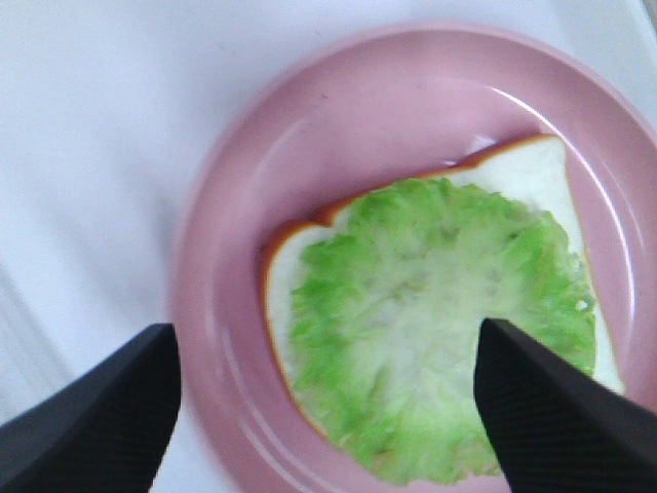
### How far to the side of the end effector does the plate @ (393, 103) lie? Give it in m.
right by 0.028 m

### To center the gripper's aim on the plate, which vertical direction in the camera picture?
up

